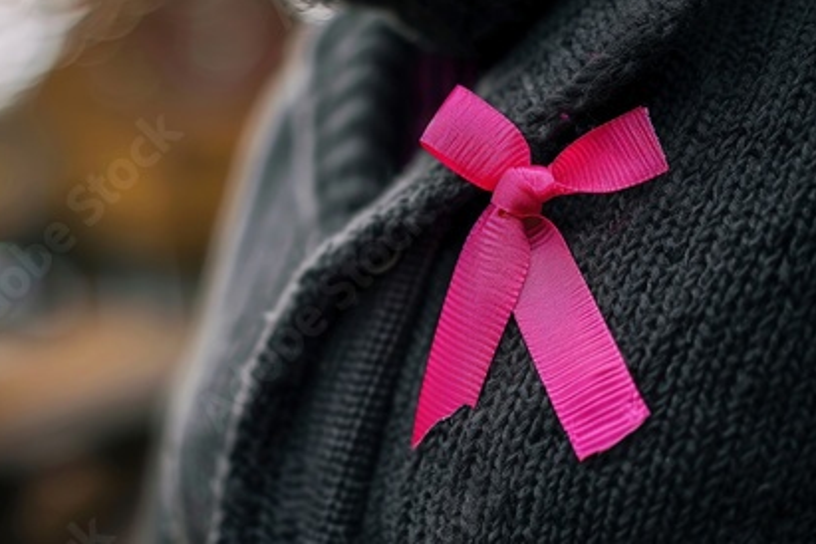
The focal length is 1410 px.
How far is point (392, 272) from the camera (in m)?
0.37
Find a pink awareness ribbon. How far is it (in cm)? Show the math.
Pixel: (533, 271)
Edges: (493, 108), (580, 457)
Size in pixels = √((580 - 493)² + (457 - 108)²) = 360 px
True size ≈ 8.6 cm
Distance from the camera = focal length × true size / size in pixels = 1410 × 8.6 / 360 = 33.7 cm
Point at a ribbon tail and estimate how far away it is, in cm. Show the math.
Pixel: (574, 348)
Edges: (529, 221), (610, 445)
Size in pixels = √((610 - 529)² + (445 - 221)²) = 238 px
True size ≈ 5.5 cm
Distance from the camera = focal length × true size / size in pixels = 1410 × 5.5 / 238 = 32.6 cm
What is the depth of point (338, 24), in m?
0.46
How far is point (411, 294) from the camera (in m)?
0.36
